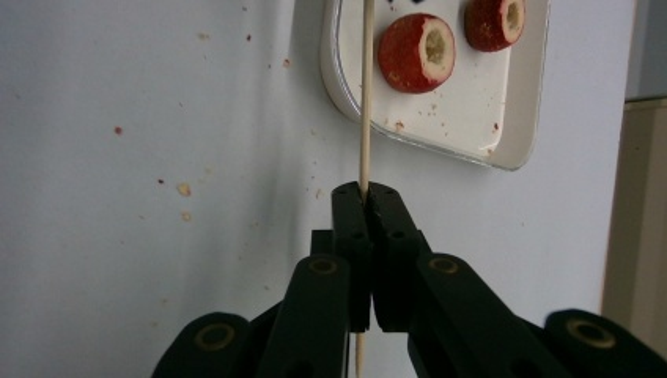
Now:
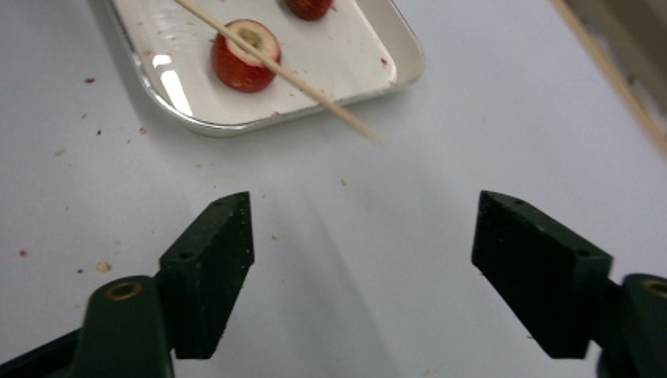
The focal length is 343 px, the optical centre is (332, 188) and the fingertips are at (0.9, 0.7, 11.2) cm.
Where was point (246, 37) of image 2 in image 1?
[431, 39]
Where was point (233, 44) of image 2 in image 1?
[424, 43]
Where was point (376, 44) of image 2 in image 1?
[500, 106]
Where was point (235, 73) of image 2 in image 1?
[403, 69]
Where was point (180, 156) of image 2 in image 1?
[303, 112]
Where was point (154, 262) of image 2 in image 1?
[229, 209]
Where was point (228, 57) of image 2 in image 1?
[412, 53]
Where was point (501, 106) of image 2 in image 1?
[541, 219]
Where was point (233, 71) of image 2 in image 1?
[403, 67]
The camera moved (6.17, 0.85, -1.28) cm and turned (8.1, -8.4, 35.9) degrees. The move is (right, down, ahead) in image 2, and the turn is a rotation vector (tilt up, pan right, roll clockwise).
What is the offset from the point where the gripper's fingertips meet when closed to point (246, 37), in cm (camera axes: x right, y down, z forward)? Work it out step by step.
Match in image 1: (431, 39)
Lens distortion: small
Without the rotation = (431, 39) rotated by (-8.1, 8.4, -35.9) degrees = (386, 44)
Parallax in x = 386 - 246 = 140 px
Pixels from centre = 386 - 332 = 54 px
Depth = (focal length * move right - pixels from centre * move ahead) / parallax = (343 * 6.17 - 54 * (-1.28)) / 140 = (2116.31 - (-69.12)) / 140 = 2185.43 / 140 = 15.6 cm
Right of the camera = (x - centre x) * depth / focal length = (246 - 332) * 15.6 / 343 = -3.9 cm
Down from the camera = (y - centre y) * depth / focal length = (37 - 188) * 15.6 / 343 = -6.9 cm
From the fingertips = (right, down, depth) - fingertips = (-3.9, -6.9, 15.6) - (0.9, 0.7, 11.2) = (-4.8, -7.6, 4.4) cm
Between the fingers? no
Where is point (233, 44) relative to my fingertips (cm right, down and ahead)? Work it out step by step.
Match in image 1: (424, 43)
Lens distortion: small
Without the rotation = (424, 43) rotated by (-8.1, 8.4, -35.9) degrees = (383, 51)
Parallax in x = 383 - 233 = 150 px
Pixels from centre = 383 - 332 = 51 px
Depth = (focal length * move right - pixels from centre * move ahead) / parallax = (343 * 6.17 - 51 * (-1.28)) / 150 = (2116.31 - (-65.28)) / 150 = 2181.59 / 150 = 14.5 cm
Right of the camera = (x - centre x) * depth / focal length = (233 - 332) * 14.5 / 343 = -4.2 cm
Down from the camera = (y - centre y) * depth / focal length = (44 - 188) * 14.5 / 343 = -6.1 cm
From the fingertips = (right, down, depth) - fingertips = (-4.2, -6.1, 14.5) - (0.9, 0.7, 11.2) = (-5.1, -6.8, 3.3) cm
Between the fingers? no
